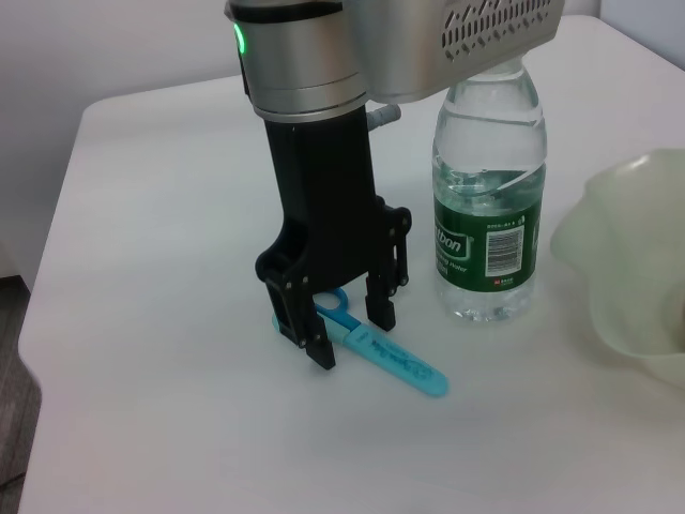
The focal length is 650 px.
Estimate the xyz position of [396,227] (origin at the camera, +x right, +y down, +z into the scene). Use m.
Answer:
(0.025, -0.017, 0.343)

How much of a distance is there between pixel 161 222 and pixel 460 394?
0.942ft

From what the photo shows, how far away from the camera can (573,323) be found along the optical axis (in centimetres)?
38.5

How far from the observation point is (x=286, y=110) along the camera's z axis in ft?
0.878

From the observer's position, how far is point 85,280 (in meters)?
0.467

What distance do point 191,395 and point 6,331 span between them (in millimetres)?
1437

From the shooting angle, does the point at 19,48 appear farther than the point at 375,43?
Yes

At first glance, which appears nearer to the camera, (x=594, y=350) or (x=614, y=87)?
(x=594, y=350)

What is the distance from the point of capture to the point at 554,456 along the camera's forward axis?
1.039ft

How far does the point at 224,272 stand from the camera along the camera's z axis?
458 millimetres

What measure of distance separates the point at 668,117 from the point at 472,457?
0.397 metres

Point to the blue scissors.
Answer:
(398,363)

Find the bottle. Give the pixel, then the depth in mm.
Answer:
[489, 214], 341 mm

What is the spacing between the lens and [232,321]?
1.365 feet

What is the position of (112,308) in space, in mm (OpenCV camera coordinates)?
(-159, 34, 439)

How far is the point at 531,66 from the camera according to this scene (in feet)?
2.242

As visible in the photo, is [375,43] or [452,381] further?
[452,381]

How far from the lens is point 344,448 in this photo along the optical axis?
333 mm

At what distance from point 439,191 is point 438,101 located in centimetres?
31.4
